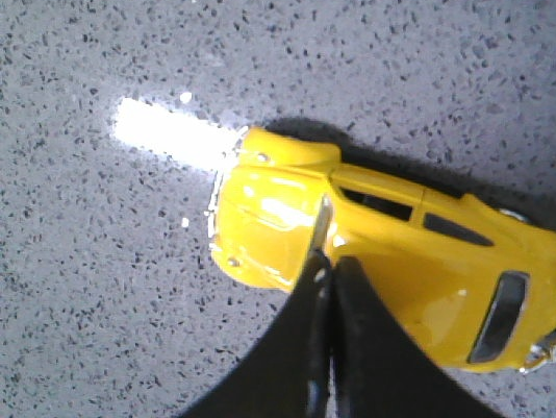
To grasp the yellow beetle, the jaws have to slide right.
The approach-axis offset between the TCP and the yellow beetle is 0.7 cm.
